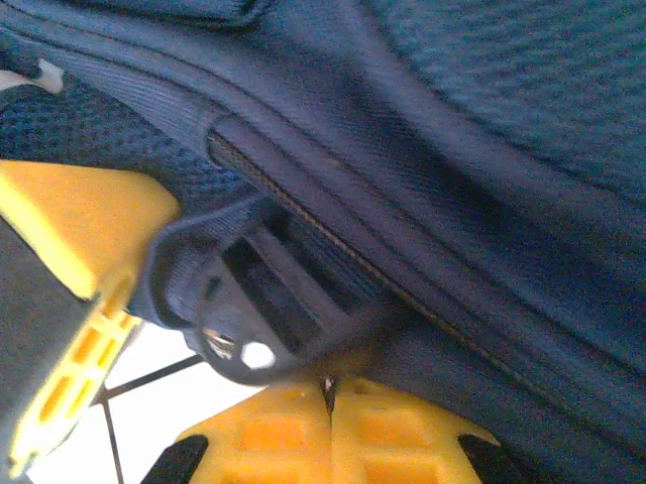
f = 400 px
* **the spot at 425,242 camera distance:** 6.7 centimetres
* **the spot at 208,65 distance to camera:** 7.7 centimetres
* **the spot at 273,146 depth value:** 7.3 centimetres
